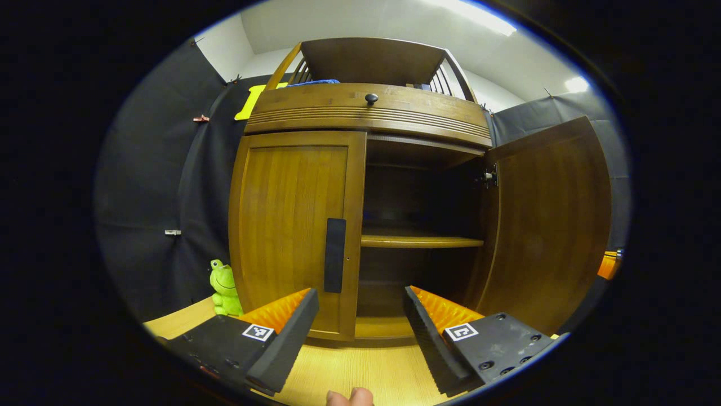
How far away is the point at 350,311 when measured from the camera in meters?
0.322

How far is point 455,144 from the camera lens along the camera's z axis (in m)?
0.342

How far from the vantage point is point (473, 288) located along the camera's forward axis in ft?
1.045

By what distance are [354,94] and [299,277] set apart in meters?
0.462

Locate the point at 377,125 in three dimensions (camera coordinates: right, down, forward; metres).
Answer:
(0.037, -0.182, 0.330)

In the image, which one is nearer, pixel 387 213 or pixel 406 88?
pixel 406 88

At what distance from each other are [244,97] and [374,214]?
1.091 metres

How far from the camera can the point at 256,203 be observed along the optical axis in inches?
12.57

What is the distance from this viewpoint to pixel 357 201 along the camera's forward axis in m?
0.322

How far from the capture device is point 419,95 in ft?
1.101

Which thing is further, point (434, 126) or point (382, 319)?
point (382, 319)

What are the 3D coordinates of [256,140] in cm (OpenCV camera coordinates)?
(-22.3, -15.8, 31.9)

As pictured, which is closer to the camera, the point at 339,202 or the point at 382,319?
the point at 339,202

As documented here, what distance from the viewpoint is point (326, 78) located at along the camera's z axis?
0.665 m

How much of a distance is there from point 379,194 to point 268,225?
48.1 cm

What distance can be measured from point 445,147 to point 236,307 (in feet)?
2.568

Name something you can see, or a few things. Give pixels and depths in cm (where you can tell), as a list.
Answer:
- wooden tabletop [360,372]
- black upright handle [334,254]: 28.2 cm
- wooden shoe cabinet [365,113]: 33.2 cm
- green toy frog [223,287]: 37.9 cm

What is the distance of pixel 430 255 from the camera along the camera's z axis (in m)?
0.645
